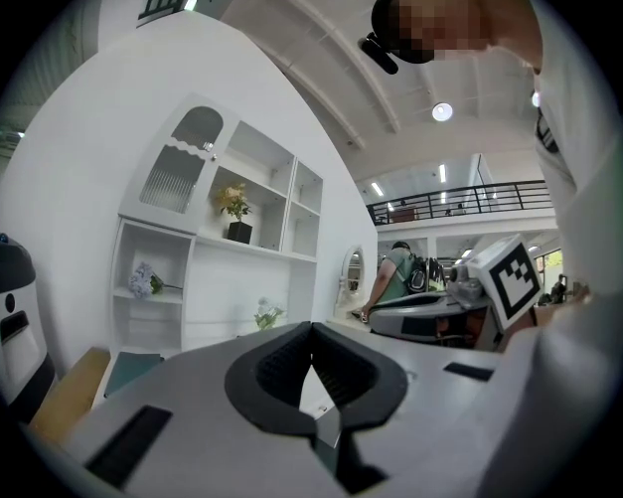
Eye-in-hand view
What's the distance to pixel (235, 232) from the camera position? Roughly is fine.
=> It's about 0.7 m away.
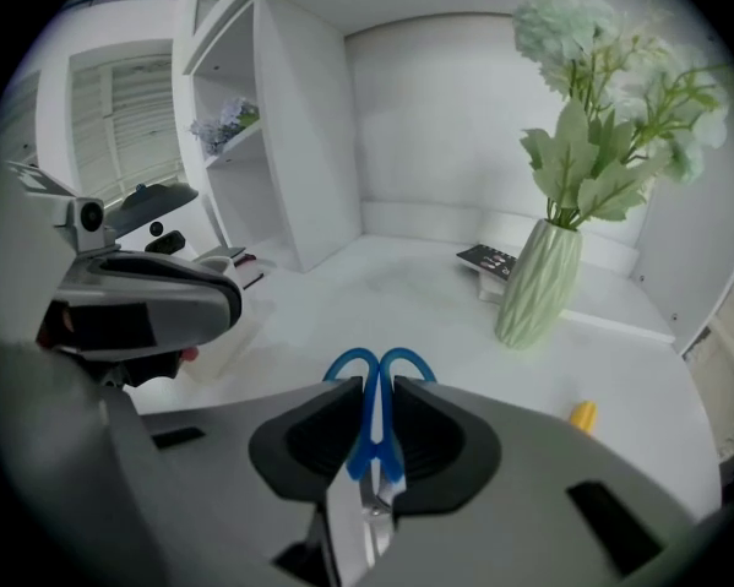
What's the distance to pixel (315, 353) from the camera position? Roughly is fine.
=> It's about 0.2 m away.
